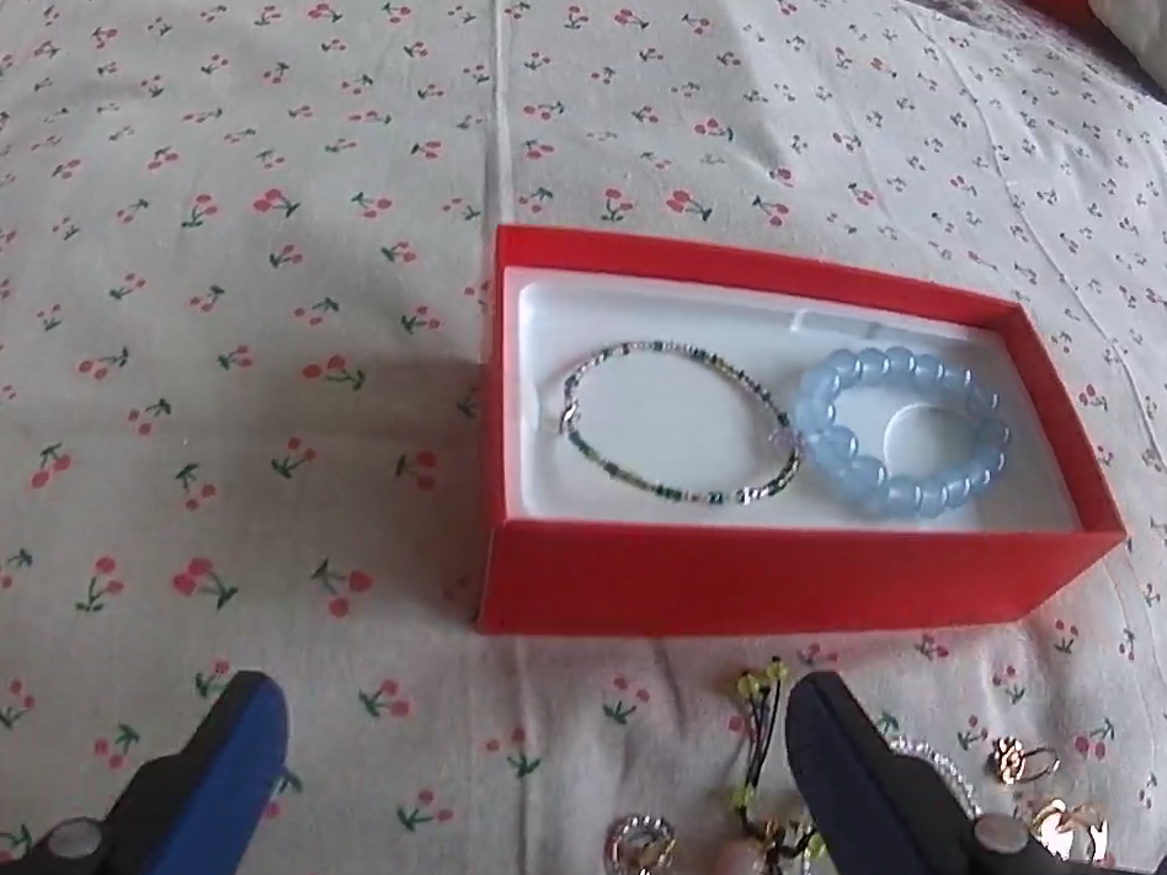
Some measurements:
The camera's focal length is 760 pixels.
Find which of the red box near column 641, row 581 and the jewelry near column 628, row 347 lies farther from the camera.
the jewelry
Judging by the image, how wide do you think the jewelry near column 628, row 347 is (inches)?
roughly 2.5 inches
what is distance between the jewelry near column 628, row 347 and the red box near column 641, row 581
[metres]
roughly 0.068 metres
